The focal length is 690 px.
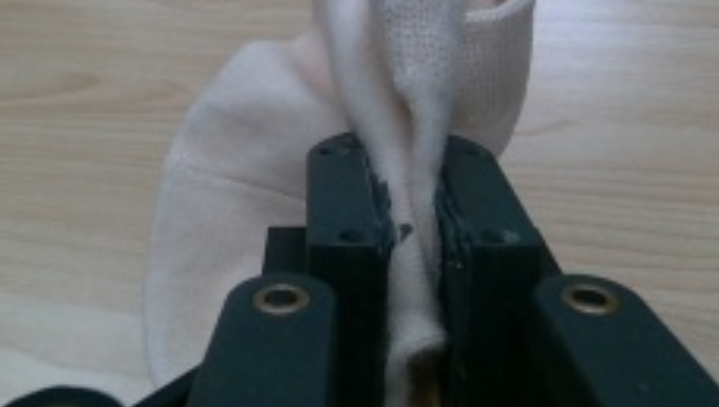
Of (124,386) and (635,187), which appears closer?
(124,386)

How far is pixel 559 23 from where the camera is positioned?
0.892 feet

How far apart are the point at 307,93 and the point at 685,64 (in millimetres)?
189

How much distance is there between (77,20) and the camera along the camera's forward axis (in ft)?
0.958

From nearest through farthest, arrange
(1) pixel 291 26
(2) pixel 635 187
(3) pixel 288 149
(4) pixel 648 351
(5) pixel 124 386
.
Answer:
(4) pixel 648 351 → (3) pixel 288 149 → (5) pixel 124 386 → (2) pixel 635 187 → (1) pixel 291 26

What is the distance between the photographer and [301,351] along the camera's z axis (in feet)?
0.210

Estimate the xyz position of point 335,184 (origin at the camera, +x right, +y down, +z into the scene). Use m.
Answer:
(-0.003, -0.003, 0.091)

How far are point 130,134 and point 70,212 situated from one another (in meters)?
0.037

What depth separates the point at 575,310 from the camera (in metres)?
0.071

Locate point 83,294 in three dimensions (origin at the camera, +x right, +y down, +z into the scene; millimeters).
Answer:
(-87, 28, 215)

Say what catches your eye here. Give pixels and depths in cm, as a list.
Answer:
- pale pink sock (430, 45): 10.1 cm

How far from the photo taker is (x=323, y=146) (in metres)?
0.105

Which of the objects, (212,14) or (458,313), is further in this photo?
(212,14)

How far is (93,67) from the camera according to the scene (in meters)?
0.274

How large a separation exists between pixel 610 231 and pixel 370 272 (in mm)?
158

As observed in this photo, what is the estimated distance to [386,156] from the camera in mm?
100

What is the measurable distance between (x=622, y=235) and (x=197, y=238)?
0.138 meters

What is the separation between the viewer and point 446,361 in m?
0.085
